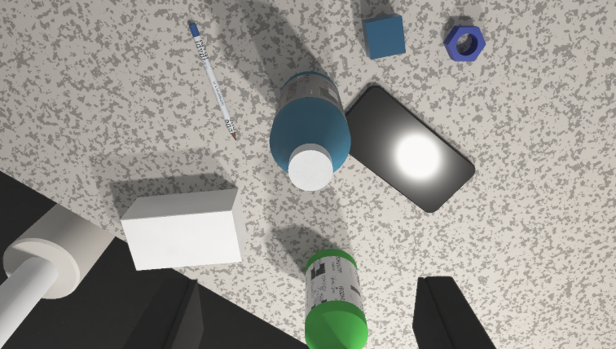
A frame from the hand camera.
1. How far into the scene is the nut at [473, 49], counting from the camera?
41.6 cm.
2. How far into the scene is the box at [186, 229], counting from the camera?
45.3 cm.
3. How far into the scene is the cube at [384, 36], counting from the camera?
38.9 cm.
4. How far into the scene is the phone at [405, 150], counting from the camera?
46.2 cm.
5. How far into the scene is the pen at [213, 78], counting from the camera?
43.2 cm.
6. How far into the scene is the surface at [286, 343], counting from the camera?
92.9 cm.
